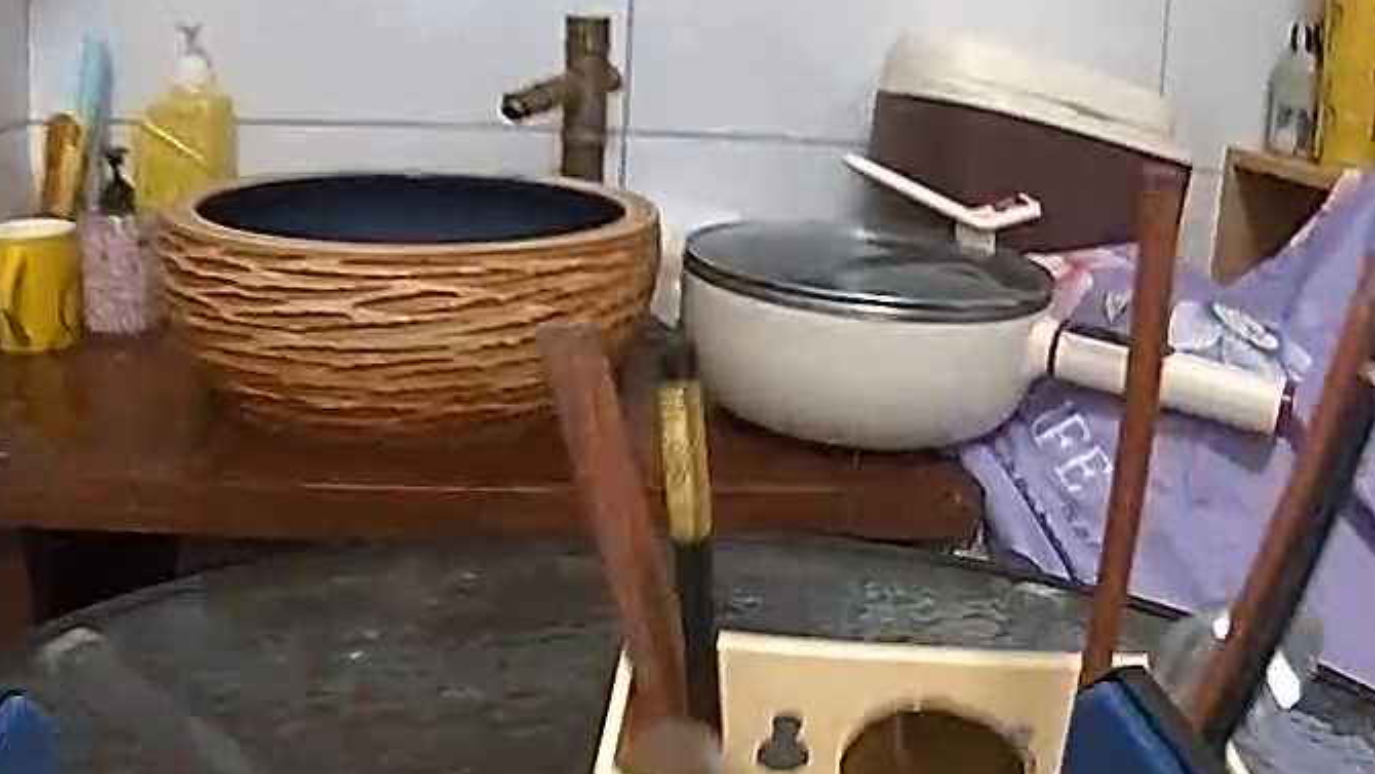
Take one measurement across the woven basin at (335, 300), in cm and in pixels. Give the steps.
True size ≈ 33.9 cm
Edges: (169, 303), (647, 303)
Size in pixels = 647 - 169 = 478 px
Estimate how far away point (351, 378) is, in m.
0.818
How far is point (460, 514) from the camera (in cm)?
79.0
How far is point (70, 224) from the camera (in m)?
1.065
